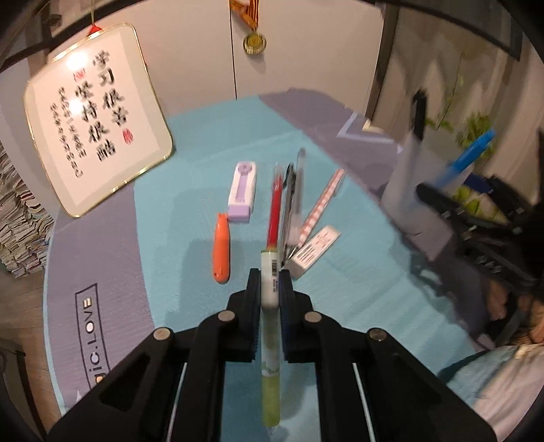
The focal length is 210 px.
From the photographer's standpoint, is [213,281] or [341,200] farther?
[341,200]

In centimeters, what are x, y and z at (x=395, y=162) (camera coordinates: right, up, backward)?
(18.2, 8.6, -26.2)

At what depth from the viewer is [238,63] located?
1.472 feet

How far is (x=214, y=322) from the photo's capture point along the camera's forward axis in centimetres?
7.3

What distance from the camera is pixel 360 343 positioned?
2.56 inches

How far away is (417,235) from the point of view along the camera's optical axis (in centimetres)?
18.9

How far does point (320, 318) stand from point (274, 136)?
0.867 feet

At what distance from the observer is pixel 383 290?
157 mm

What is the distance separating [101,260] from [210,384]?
0.207 m

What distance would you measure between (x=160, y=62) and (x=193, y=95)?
0.144 m

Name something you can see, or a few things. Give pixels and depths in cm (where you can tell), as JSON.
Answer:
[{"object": "mat", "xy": [189, 191], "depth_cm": 22.4}, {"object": "framed plaque", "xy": [97, 119]}]

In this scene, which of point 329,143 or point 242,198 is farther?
point 329,143

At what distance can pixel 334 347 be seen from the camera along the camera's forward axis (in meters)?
0.060

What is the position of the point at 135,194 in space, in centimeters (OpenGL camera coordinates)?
(-17.2, 3.4, -22.3)

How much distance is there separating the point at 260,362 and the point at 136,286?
0.126 metres

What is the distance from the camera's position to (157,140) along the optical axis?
241mm

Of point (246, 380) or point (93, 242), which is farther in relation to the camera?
point (93, 242)

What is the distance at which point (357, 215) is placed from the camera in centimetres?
20.6
